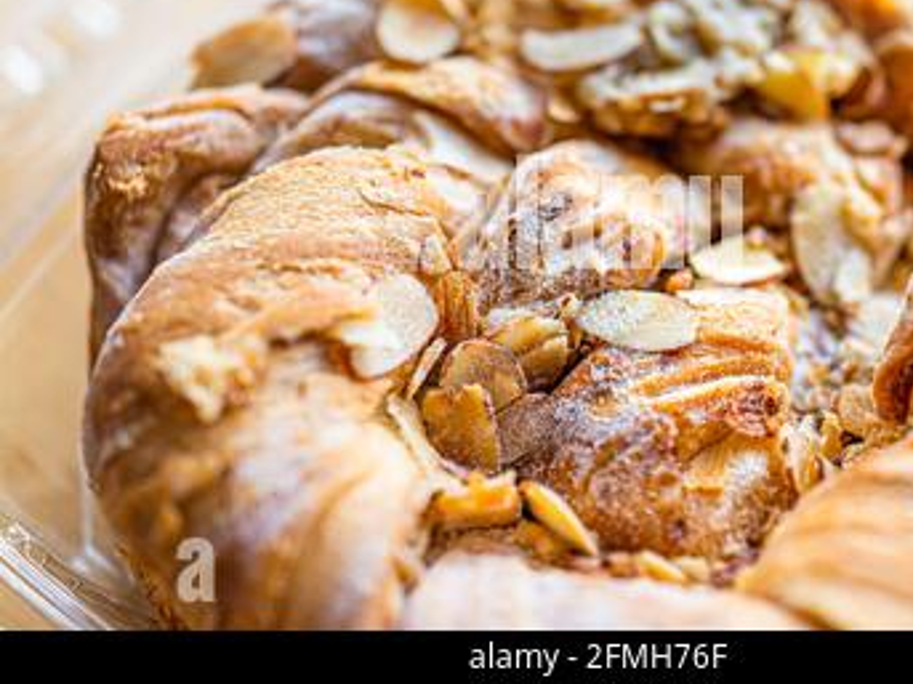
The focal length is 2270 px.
i need the depth for point [331, 504]
Measure in inches. Answer: 8.8 inches.
Who's farther from the camera here, the baked pastry at [613, 286] or point [387, 562]? Answer: The baked pastry at [613, 286].
please estimate depth for the sliced almond at [829, 248]
Measure in inches. Answer: 11.0 inches.
In this picture, how far from the camera is point [99, 419], in inches? Answer: 9.1 inches.
